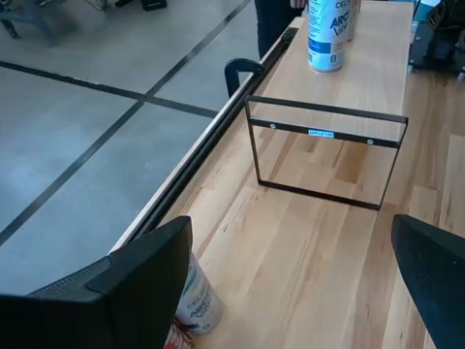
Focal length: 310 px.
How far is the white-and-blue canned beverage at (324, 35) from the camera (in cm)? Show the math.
Real size ≈ 5.6 cm
Edge pixels: (308, 35), (347, 35)
Size in the image = 347 − 308 = 39 px
Distance = focal length × real size / size in the image = 310 × 5.6 / 39 = 44.5 cm
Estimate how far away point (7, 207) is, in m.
1.693
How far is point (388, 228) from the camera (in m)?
0.467
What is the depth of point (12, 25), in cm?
306.8
